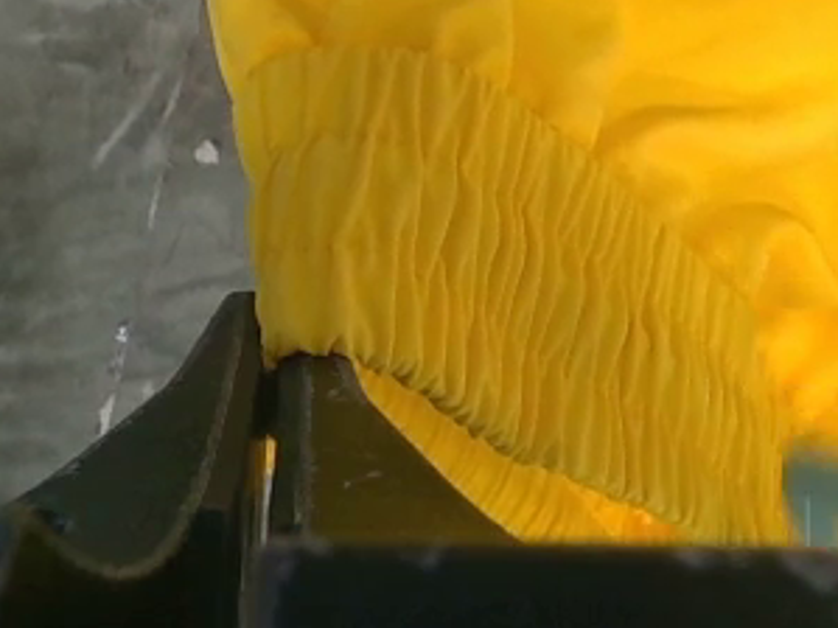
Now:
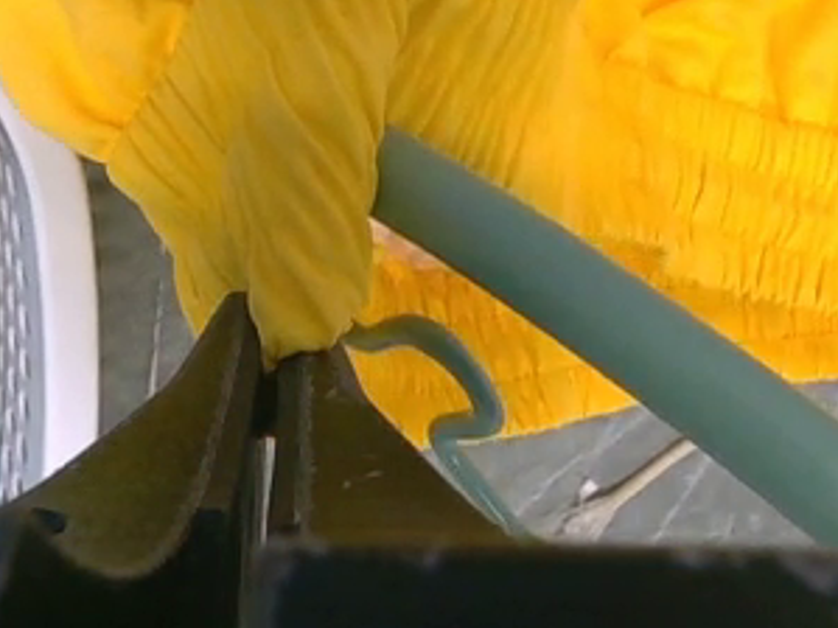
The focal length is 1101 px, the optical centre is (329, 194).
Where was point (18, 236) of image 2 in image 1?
out of view
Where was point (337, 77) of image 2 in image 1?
moved
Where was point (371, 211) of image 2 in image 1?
moved
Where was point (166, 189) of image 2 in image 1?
moved
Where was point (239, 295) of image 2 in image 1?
on the gripper
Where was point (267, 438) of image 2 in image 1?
on the gripper
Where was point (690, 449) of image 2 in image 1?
out of view
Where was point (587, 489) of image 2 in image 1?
out of view
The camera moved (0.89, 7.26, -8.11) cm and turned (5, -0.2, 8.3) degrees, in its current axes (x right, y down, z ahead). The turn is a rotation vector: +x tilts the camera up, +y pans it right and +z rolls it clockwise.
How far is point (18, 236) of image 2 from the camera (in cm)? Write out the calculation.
In image 1: out of view, so can't triangulate
Depth by eye ≈ 24.9 cm
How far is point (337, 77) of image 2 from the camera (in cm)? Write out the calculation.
In image 1: it moved, so can't triangulate
Depth by eye ≈ 14.4 cm
